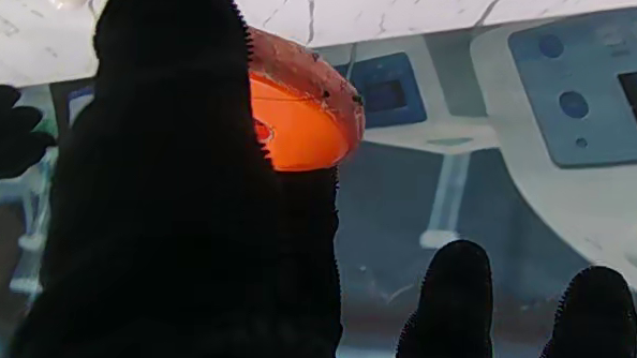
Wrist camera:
Please tell me the depth of point column 16, row 65 as seen from the camera.
Options: 102.1 centimeters | 66.3 centimeters
Answer: 66.3 centimeters
Report the point-to-point distance between point column 361, row 338 and point column 289, row 31.
Options: 28.6 centimeters | 53.3 centimeters
Answer: 28.6 centimeters
Is point column 549, row 307 more remote from the camera than point column 361, row 338?
Options: No | Yes
Answer: No
